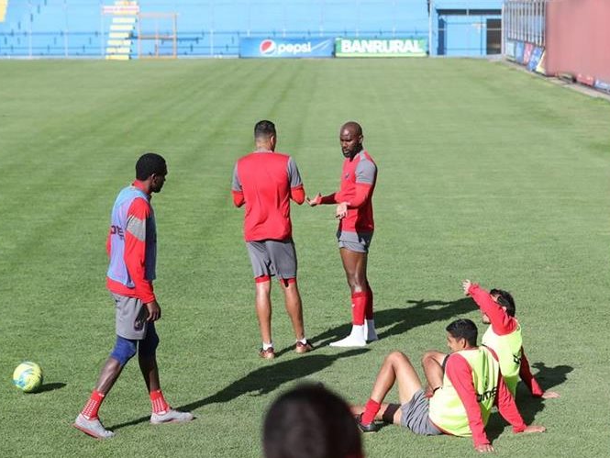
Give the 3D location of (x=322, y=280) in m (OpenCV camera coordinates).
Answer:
(0.21, 0.62, 30.16)

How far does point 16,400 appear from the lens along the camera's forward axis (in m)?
20.3

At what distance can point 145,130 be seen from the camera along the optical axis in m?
64.6

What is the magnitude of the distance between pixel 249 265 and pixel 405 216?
8220 millimetres

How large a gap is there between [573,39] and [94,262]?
84.8 feet

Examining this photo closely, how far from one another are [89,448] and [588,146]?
40547 millimetres

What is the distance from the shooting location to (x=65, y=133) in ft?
207

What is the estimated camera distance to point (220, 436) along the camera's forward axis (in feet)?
60.7

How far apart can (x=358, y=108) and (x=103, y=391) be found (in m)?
58.8

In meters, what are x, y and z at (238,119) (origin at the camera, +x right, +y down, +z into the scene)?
(-1.87, -3.04, 69.94)

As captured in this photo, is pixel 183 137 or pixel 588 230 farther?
pixel 183 137

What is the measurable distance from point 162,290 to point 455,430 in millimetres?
11260

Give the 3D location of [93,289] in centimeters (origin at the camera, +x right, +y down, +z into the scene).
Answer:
(-245, 70, 2903)

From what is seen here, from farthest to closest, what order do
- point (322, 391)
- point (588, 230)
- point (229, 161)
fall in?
point (229, 161)
point (588, 230)
point (322, 391)

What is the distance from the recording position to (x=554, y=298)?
27.6m

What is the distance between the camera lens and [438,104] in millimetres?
80005

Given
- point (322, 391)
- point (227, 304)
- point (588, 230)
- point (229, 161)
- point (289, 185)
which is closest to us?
point (322, 391)

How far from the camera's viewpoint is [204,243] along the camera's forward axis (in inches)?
1371

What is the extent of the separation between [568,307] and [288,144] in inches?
1289

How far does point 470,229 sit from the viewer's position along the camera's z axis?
121 ft

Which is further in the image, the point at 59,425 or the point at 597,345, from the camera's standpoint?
the point at 597,345

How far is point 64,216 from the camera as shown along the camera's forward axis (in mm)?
39121

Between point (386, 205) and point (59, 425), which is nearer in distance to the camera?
point (59, 425)
